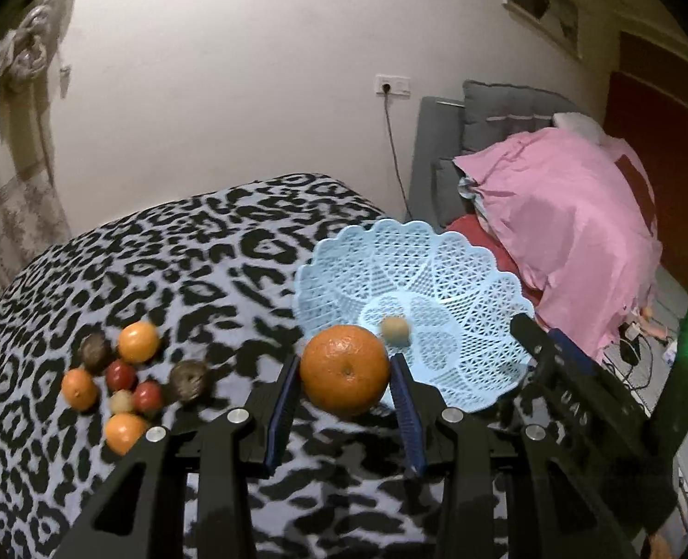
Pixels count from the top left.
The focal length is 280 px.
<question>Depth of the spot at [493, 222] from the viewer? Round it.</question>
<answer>Approx. 41 in.</answer>
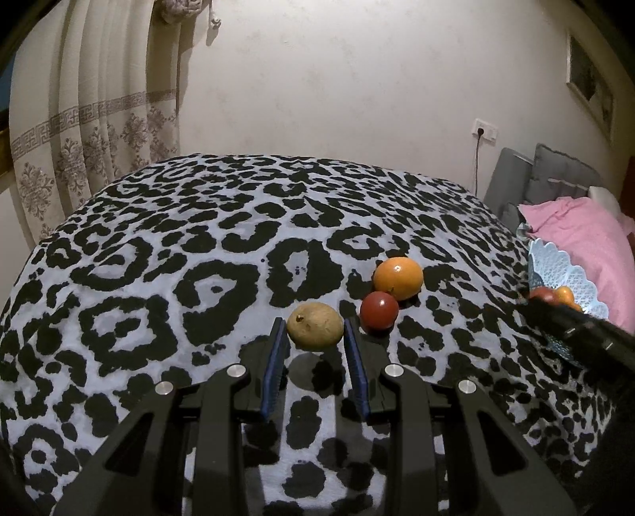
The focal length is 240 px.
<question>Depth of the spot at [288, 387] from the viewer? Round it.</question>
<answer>Approx. 5 in.</answer>
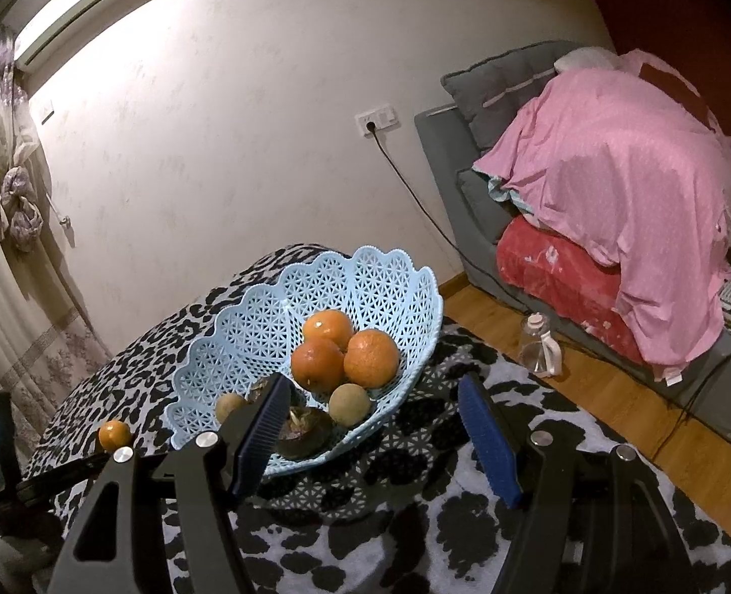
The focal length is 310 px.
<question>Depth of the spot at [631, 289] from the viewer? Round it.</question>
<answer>Approx. 22 in.</answer>
